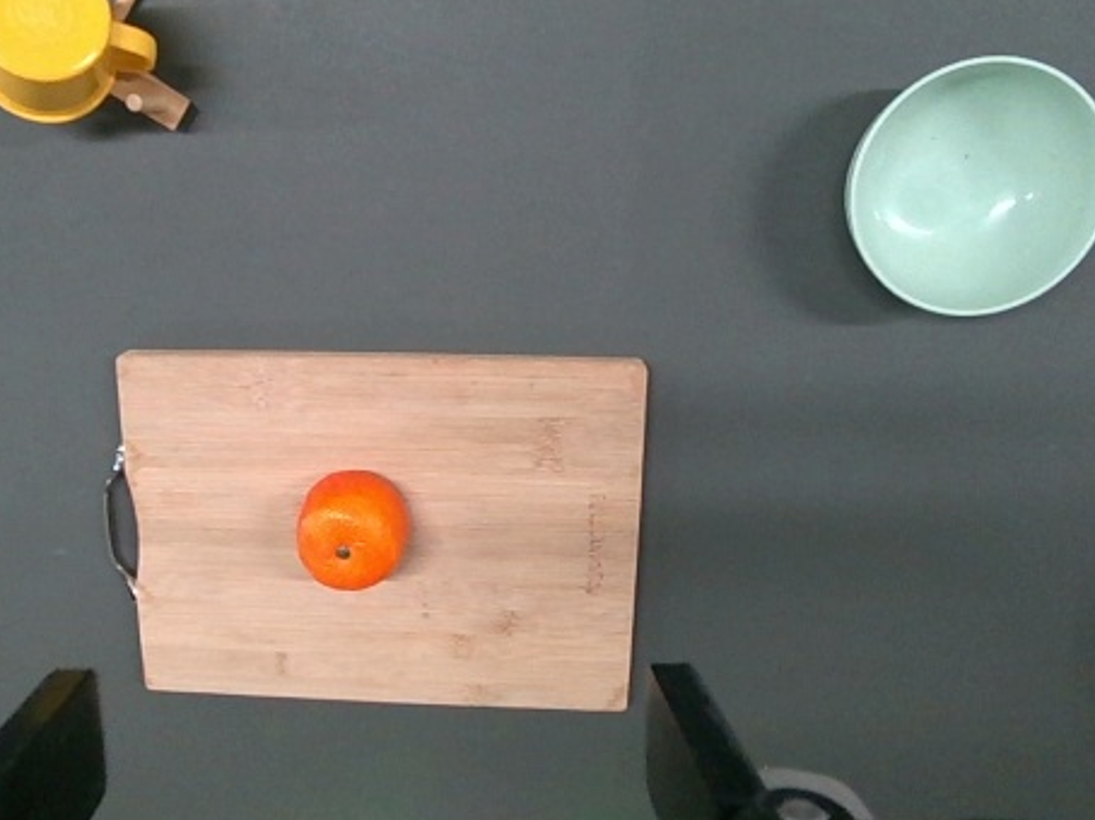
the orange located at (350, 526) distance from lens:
54.6 cm
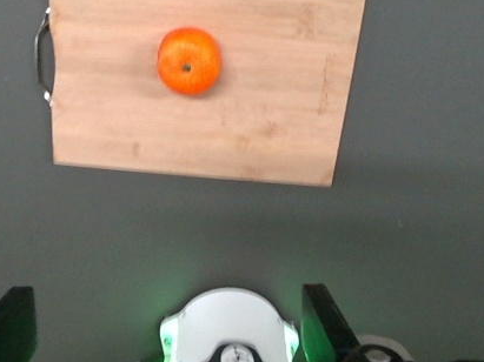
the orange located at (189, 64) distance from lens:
44.2 cm
